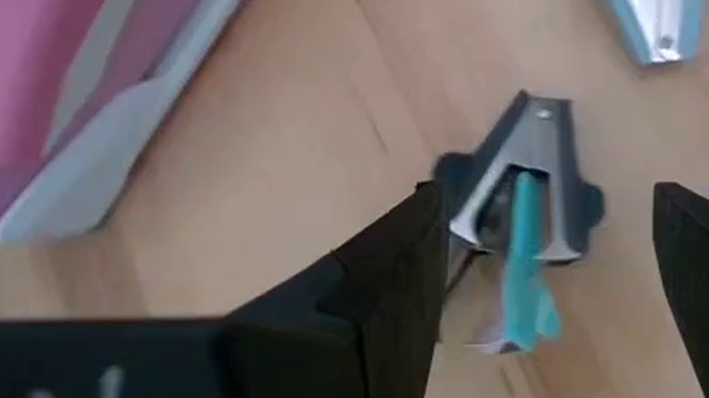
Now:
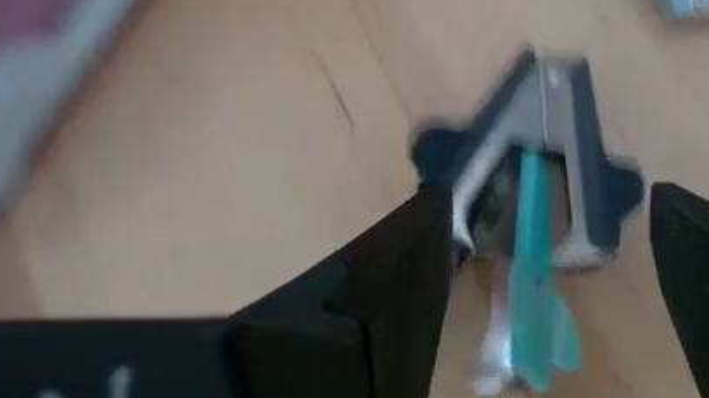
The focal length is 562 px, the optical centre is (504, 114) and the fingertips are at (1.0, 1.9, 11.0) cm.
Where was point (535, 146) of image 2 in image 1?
[527, 166]
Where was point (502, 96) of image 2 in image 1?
[503, 126]
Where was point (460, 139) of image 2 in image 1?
[470, 162]
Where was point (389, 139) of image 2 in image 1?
[415, 162]
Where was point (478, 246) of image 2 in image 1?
[484, 244]
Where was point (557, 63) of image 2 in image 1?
[547, 99]
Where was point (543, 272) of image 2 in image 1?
[530, 264]
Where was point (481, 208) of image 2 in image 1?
[485, 216]
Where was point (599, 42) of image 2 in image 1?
[580, 83]
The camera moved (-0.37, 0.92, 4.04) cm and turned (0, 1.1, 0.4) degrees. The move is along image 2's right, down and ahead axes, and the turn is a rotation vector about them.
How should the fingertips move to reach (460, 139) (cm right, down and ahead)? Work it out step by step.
Same point in image 1: (470, 162)
Lens distortion: small
Corrected for the turn = (470, 162) rotated by (0, -1.1, -0.4) degrees = (459, 162)
Shift in y = 162 − 139 = 23 px
Pixels from centre = 162 − 114 = 48 px
Depth = (focal length × move down − pixels from centre × move ahead) / shift = (562 × 0.92 − 48 × 4.04) / 23 = (517.04 − 193.92) / 23 = 323.12 / 23 = 14.0 cm
Right of the camera = (x − centre x) × depth / focal length = (460 − 504) × 14.0 / 562 = -1.1 cm
Down from the camera = (y − centre y) × depth / focal length = (139 − 114) × 14.0 / 562 = 0.6 cm
Offset = (right, down, depth) − fingertips = (-1.1, 0.6, 14.0) − (1.0, 1.9, 11.0) = (-2.1, -1.3, 3.0) cm
If I closed now, would that point be between the fingertips? no
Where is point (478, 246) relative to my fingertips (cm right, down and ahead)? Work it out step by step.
Same point in image 1: (484, 244)
Lens distortion: small
Corrected for the turn = (484, 244) rotated by (0, -1.1, -0.4) degrees = (474, 244)
Shift in x = 474 − 478 = -4 px, too small to triangulate
Depth by eye ≈ 12.9 cm
Right of the camera = (x − centre x) × depth / focal length = (478 − 504) × 12.9 / 562 = -0.6 cm
Down from the camera = (y − centre y) × depth / focal length = (246 − 114) × 12.9 / 562 = 3.0 cm
Offset = (right, down, depth) − fingertips = (-0.6, 3.0, 12.9) − (1.0, 1.9, 11.0) = (-1.6, 1.1, 1.9) cm
If I closed now, would that point be between the fingertips? maybe
